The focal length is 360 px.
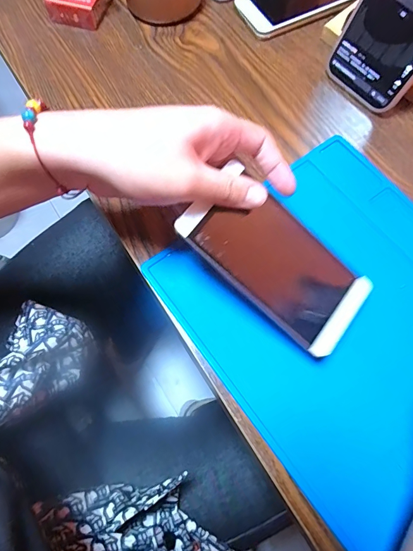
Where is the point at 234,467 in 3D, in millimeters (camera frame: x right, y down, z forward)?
(33, 242, 457)

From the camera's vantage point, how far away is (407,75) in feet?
1.111

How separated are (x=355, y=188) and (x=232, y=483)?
0.367m

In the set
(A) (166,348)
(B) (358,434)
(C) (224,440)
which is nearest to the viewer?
(B) (358,434)

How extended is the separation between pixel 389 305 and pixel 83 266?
42.0 centimetres

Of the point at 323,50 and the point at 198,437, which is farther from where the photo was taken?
the point at 198,437

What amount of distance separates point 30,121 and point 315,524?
1.047ft

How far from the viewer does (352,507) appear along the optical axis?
0.260 m

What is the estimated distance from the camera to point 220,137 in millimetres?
232

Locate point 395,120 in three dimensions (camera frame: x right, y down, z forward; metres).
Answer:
(0.181, -0.150, 0.373)

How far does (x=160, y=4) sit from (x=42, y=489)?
0.519m

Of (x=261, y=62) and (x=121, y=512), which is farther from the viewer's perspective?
(x=261, y=62)

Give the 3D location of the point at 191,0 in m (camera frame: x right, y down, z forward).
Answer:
(-0.019, -0.305, 0.407)

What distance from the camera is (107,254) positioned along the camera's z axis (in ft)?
1.853

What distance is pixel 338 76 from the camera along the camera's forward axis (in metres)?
0.381

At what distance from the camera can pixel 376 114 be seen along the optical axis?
37.3 cm

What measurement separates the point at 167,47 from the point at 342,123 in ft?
0.668

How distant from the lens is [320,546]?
25.2 centimetres

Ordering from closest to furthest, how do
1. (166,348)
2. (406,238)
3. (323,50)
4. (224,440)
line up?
(406,238) < (323,50) < (224,440) < (166,348)

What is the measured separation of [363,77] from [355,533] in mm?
381

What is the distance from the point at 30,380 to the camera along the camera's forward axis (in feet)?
1.158

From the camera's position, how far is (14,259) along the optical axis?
549 mm
